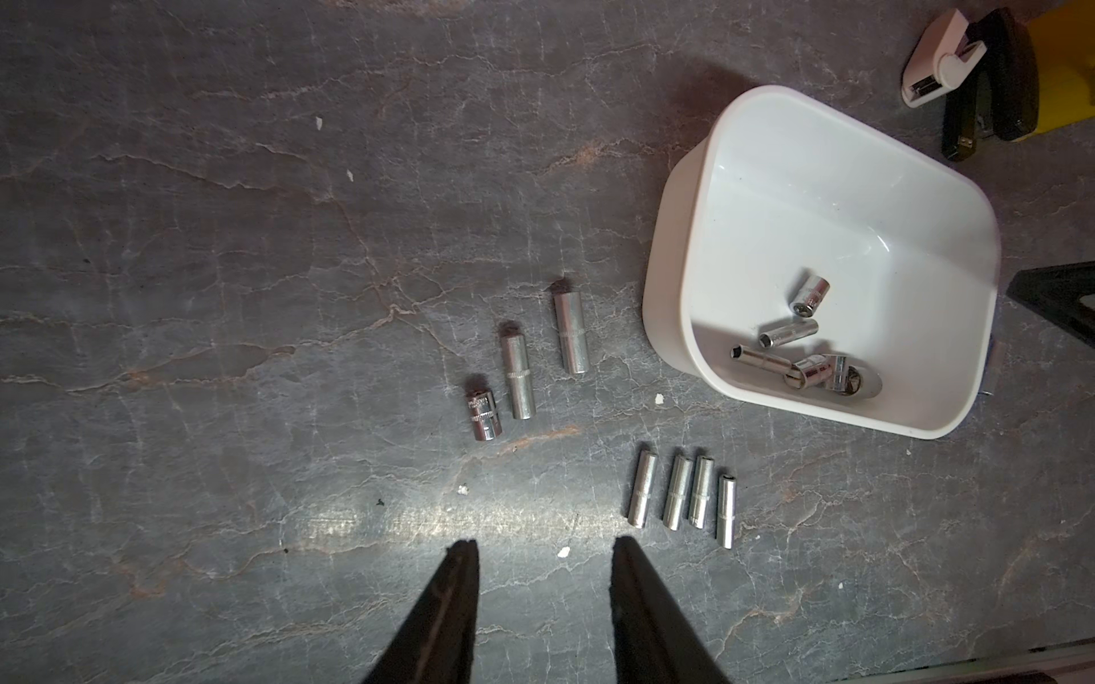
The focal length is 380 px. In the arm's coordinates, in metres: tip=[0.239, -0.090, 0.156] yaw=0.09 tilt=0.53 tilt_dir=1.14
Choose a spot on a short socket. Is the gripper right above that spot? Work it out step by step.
Short socket: pixel (811, 293)
Spot straight below the gripper: (480, 428)
Error right in the picture ≈ 0.252 m
Error up in the picture ≈ 0.080 m
Picture right, in the arm's axes = (cos(yaw), sin(yaw)) = (cos(0.09), sin(0.09)) = (0.996, 0.090)
Picture up, in the arm's axes = (-sin(yaw), cos(yaw)) = (-0.090, 0.996)
Move = error right × picture right + error up × picture up = 0.252 × (0.996, 0.090) + 0.080 × (-0.090, 0.996) = (0.244, 0.102) m
Target = tip + move = (0.239, -0.090) + (0.244, 0.102) = (0.483, 0.012) m
Distance to move = √(0.244² + 0.102²) = 0.264 m
Lined up (within 0.02 m)? 0.264 ≥ 0.02, so no
